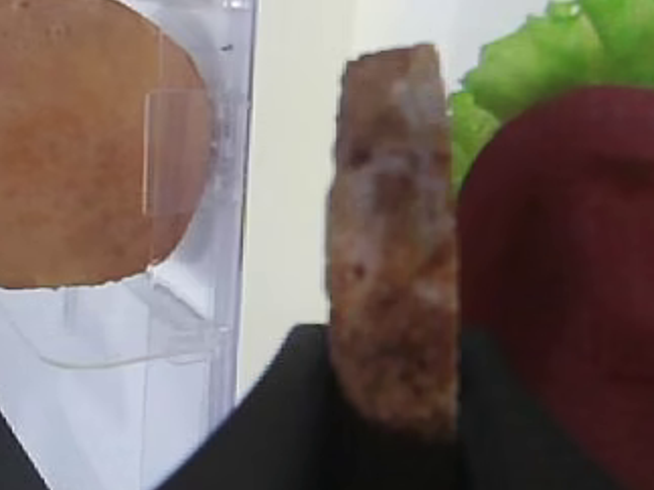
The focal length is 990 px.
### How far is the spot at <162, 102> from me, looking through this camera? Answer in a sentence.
The z-distance from the camera to the spot at <162, 102> is 31 cm.

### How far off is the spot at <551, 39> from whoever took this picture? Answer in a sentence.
In this image, the depth of the spot at <551, 39> is roughly 16 cm.

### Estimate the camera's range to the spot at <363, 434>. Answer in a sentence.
From the lens, the spot at <363, 434> is about 10 cm away.

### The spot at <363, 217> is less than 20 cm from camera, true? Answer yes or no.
Yes

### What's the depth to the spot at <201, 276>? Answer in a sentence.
The range from the camera to the spot at <201, 276> is 36 cm.

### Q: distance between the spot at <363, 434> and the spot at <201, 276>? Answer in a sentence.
The vector from the spot at <363, 434> to the spot at <201, 276> has a length of 26 cm.

